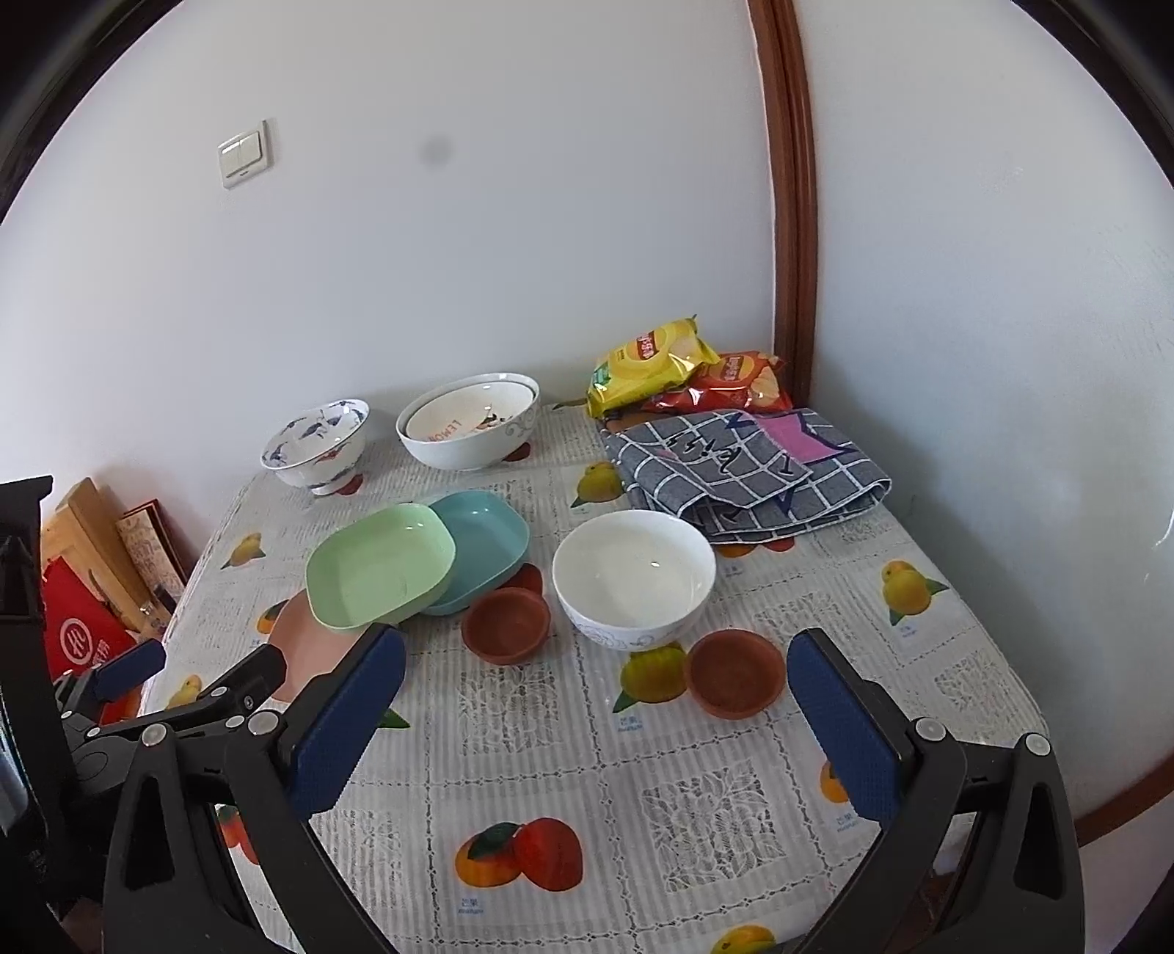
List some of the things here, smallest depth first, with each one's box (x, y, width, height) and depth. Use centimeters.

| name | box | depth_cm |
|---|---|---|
| brown clay bowl | [685, 629, 101, 91] | 29.9 |
| brown clay bowl | [461, 587, 90, 79] | 35.7 |
| white bowl | [552, 510, 163, 142] | 37.8 |
| green square plate | [306, 503, 150, 127] | 39.7 |
| blue square plate | [421, 490, 109, 126] | 45.0 |
| folded checkered cloth | [603, 409, 288, 135] | 45.6 |
| red chip bag | [641, 352, 152, 62] | 55.2 |
| yellow chip bag | [587, 316, 133, 102] | 55.8 |
| white bowl | [261, 399, 108, 96] | 61.9 |
| white bowl | [396, 373, 143, 97] | 64.2 |

